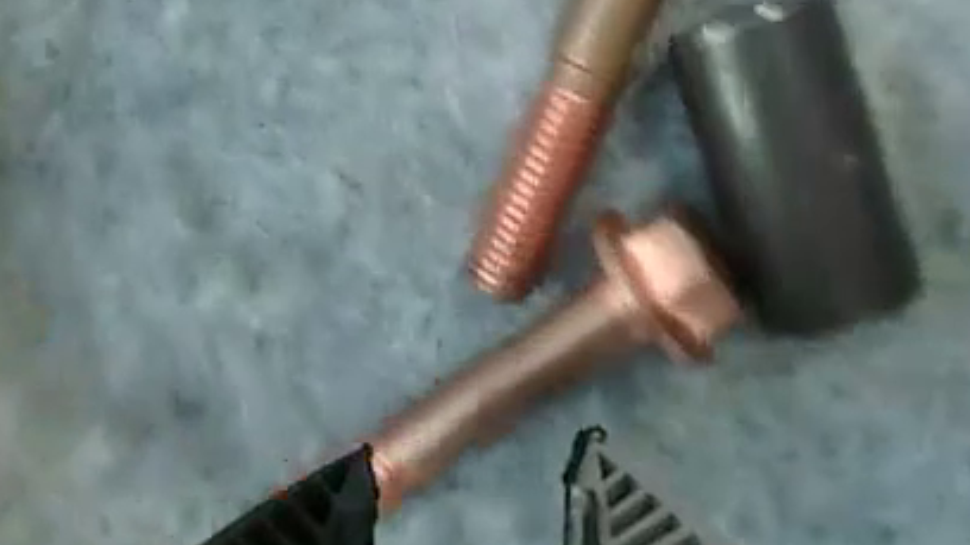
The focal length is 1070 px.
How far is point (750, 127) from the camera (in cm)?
11.1
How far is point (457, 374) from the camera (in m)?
0.14
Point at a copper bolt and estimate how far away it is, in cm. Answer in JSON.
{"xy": [571, 346], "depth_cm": 12.7}
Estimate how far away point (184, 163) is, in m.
0.14
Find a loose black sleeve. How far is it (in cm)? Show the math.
Pixel: (795, 165)
Edge pixels: (739, 5), (841, 327)
Apparent size = sqrt((841 - 739)^2 + (327 - 5)^2) = 338 px
Actual size ≈ 3.5 cm
Distance = focal length * actual size / apparent size = 1070 * 3.5 / 338 = 11.1 cm
